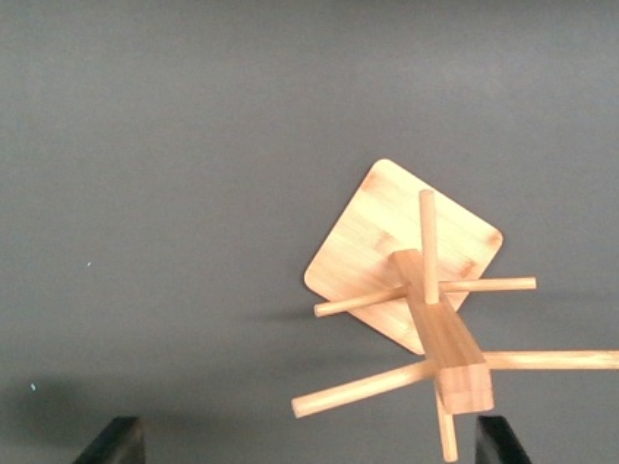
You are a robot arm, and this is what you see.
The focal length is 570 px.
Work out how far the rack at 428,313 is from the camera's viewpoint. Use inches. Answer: 14.7 inches
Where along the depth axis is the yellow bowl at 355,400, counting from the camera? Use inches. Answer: Not in view
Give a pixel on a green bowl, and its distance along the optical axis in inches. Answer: Not in frame
